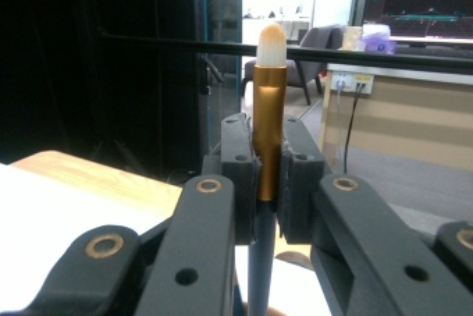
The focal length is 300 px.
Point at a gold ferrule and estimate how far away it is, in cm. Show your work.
Pixel: (269, 80)
Edge pixels: (269, 67), (269, 199)
Size in pixels = 199 − 67 = 132 px
True size ≈ 4.3 cm
Distance = focal length × true size / size in pixels = 300 × 4.3 / 132 = 9.8 cm
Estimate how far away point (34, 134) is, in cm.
123.4
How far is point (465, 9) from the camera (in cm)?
150.9
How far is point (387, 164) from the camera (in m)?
2.02
